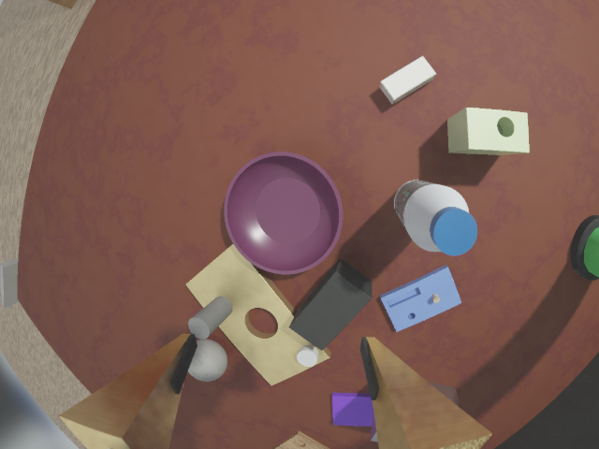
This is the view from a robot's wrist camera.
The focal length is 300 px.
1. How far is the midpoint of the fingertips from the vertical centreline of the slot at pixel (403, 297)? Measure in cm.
11.5 centimetres
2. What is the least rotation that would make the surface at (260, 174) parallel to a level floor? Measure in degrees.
40°
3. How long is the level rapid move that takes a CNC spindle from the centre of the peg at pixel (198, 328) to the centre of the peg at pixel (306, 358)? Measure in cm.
13.6 centimetres
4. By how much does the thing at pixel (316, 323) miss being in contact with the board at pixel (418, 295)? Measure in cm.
2.0 centimetres
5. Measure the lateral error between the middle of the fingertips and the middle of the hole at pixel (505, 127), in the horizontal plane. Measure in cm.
21.4 centimetres
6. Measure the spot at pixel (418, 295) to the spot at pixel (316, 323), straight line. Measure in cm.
12.9 centimetres
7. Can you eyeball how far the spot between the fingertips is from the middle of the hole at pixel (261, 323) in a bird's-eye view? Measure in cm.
16.0 centimetres
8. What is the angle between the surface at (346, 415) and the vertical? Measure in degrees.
90°
